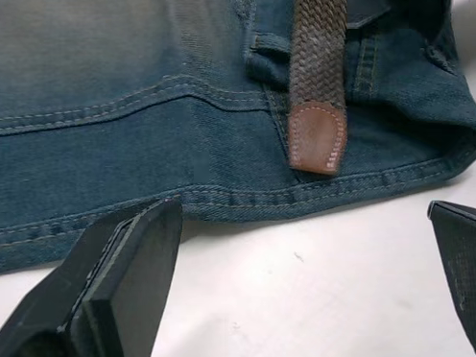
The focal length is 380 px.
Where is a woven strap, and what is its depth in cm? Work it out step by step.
Position in the image: (317, 120)
Edges: (290, 71), (343, 71)
Span in pixels = 343 − 290 = 53 px
Actual span ≈ 2.9 cm
Distance from the camera = focal length × actual span / span in pixels = 380 × 2.9 / 53 = 20.8 cm
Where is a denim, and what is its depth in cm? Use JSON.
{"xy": [133, 86], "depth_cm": 20.9}
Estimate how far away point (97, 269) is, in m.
0.064
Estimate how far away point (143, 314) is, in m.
0.072
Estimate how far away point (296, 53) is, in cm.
20.4
